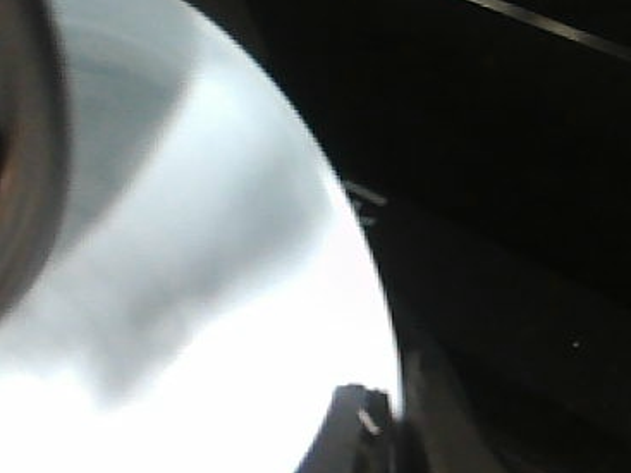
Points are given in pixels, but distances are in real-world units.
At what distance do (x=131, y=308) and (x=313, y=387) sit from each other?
3.3 centimetres

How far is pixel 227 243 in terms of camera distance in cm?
12.6

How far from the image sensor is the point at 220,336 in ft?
0.426

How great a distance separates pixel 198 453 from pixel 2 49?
0.065m

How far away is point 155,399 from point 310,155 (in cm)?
4.9

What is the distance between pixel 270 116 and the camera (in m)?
0.114

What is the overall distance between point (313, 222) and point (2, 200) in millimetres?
39

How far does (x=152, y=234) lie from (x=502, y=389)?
9.7cm

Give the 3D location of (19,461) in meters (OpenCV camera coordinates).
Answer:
(-0.046, 0.035, 0.138)

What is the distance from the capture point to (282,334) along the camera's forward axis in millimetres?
123

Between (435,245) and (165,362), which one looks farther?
(435,245)

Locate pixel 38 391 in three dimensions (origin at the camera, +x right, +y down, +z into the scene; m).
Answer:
(-0.043, 0.024, 0.138)

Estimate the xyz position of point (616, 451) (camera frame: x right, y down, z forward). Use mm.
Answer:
(65, 47, 182)

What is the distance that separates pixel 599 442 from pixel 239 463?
0.092 meters

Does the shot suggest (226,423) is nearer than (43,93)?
No

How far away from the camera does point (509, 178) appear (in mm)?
207

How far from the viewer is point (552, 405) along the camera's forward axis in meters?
0.188

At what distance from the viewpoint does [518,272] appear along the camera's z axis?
0.199 metres

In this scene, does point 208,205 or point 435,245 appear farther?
point 435,245

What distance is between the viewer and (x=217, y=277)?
0.129 meters

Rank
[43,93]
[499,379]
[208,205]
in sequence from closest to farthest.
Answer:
[43,93]
[208,205]
[499,379]

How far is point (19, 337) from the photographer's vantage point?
0.452 feet

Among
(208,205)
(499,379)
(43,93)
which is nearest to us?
(43,93)
